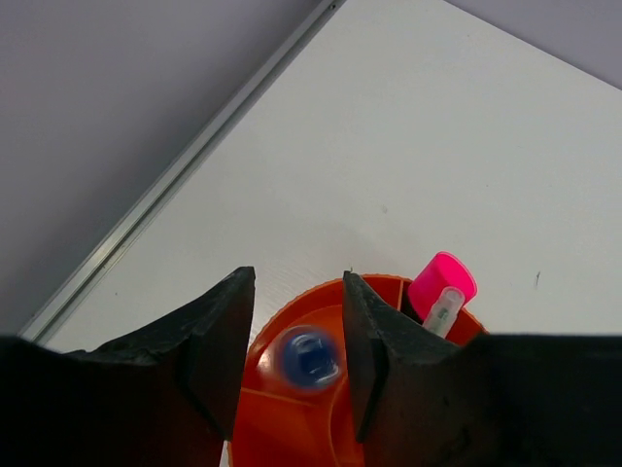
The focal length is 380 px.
Operator: I need the depth offset of the thin metal rail seen at (x=175, y=180) relative to the blue marker seen at (x=309, y=357), please. Answer in a sentence.
Robot: The distance from the camera to the thin metal rail seen at (x=175, y=180) minus the distance to the blue marker seen at (x=309, y=357) comes out to 12.3 cm.
Operator: Who is nearer to the camera, the spot at (x=77, y=241) or the spot at (x=61, y=93)? Answer in a sentence.
Robot: Of the spot at (x=77, y=241) and the spot at (x=61, y=93), the lower depth value goes to the spot at (x=61, y=93).
Operator: Which is further into the scene, the spot at (x=134, y=217) or the spot at (x=325, y=381)? Answer in a sentence.
Robot: Between the spot at (x=134, y=217) and the spot at (x=325, y=381), the greater distance from the camera belongs to the spot at (x=134, y=217).
Operator: Camera distance of the spot at (x=227, y=125)? Answer in a sentence.
Robot: The spot at (x=227, y=125) lies at roughly 35.7 cm from the camera.
Operator: what's the gap in depth from the spot at (x=601, y=369) to the spot at (x=214, y=278)
Answer in a sentence.
Robot: Depth-wise, the spot at (x=214, y=278) exceeds the spot at (x=601, y=369) by 26.2 cm.
